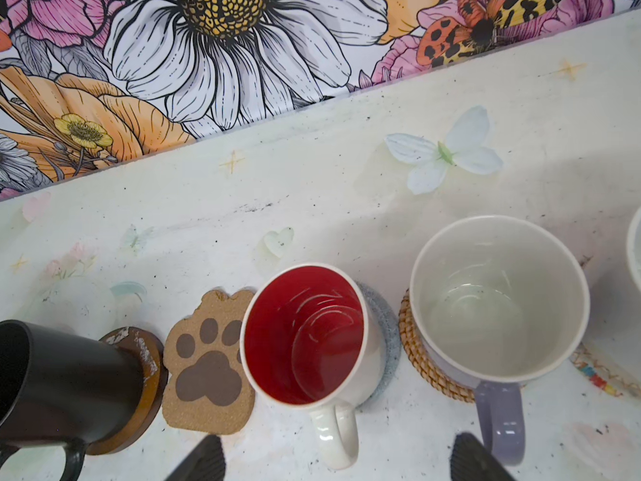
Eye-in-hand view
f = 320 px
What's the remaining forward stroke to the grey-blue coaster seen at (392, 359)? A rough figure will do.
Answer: Around 13cm forward.
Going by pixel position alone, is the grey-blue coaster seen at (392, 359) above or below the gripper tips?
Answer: In the image, the grey-blue coaster seen at (392, 359) is above the gripper tips.
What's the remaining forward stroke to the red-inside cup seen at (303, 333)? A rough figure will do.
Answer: Around 16cm forward.
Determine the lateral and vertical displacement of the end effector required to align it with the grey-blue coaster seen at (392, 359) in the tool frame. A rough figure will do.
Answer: It's 4cm to the right and 9cm down in the gripper's frame.
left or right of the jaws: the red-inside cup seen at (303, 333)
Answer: Left, no doubt.
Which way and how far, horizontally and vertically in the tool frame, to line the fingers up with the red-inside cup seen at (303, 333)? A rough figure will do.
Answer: To center the red-inside cup seen at (303, 333) on the tool axis, the gripper moves 3cm to the left and 8cm down.
